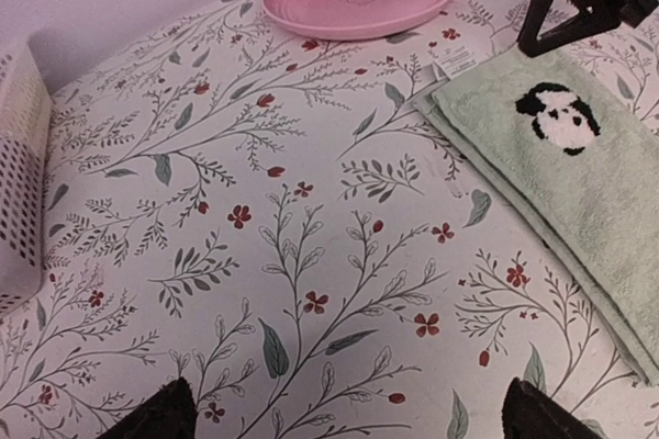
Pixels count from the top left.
**Suppose the thick lip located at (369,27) is pushed on its right side, camera view. Does it slide toward the black-and-white panda motif?
1: yes 2: no**
2

**Reading the photo as a north-up map, which of the thick lip or the black-and-white panda motif would you reach first when walking in from its northern edge?
1: the black-and-white panda motif 2: the thick lip**
2

**If this photo were flipped top to bottom, which half would the black-and-white panda motif appear in, left or right?
1: right 2: left**
1

